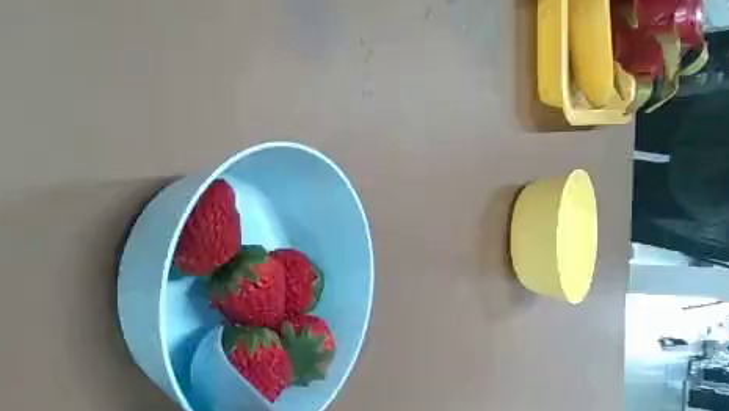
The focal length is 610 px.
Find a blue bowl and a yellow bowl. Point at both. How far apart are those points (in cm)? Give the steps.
Blue bowl: pixel (328, 232), depth ~ 28.3 cm
Yellow bowl: pixel (555, 236), depth ~ 48.7 cm
Difference across the image ~ 18.3 cm
Depth difference = 48.7 - 28.3 = 20.4 cm
Total distance = sqrt(difference across the image**2 + depth difference**2) = sqrt(18.3**2 + 20.4**2) = 27.4 cm
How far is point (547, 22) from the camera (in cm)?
53.1
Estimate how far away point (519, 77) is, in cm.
52.6
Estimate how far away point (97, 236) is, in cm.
22.8
